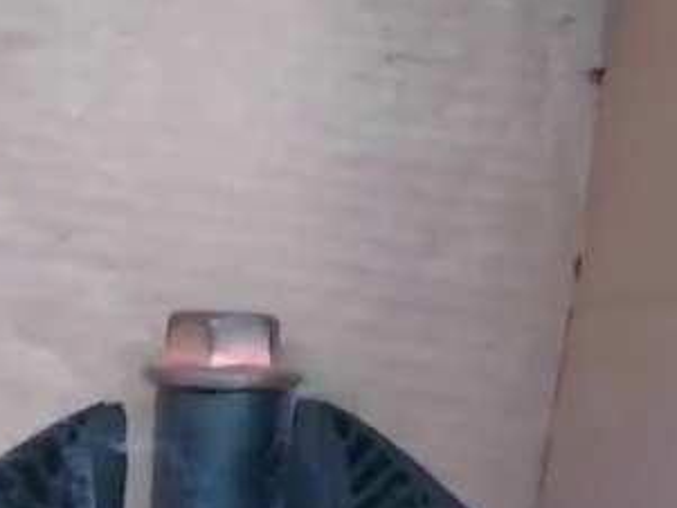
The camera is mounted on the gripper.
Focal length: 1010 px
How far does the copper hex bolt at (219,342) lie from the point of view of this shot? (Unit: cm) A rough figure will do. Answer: I'd estimate 13 centimetres.
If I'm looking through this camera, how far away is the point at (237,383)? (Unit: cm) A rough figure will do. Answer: Somewhere near 12 centimetres.
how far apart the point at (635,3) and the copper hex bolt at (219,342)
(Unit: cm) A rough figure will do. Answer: Around 7 centimetres.
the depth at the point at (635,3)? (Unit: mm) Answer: Roughly 136 millimetres from the viewpoint.
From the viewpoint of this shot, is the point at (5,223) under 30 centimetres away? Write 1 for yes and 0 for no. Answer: 1
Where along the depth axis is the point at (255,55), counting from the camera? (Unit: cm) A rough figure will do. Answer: Roughly 15 centimetres.
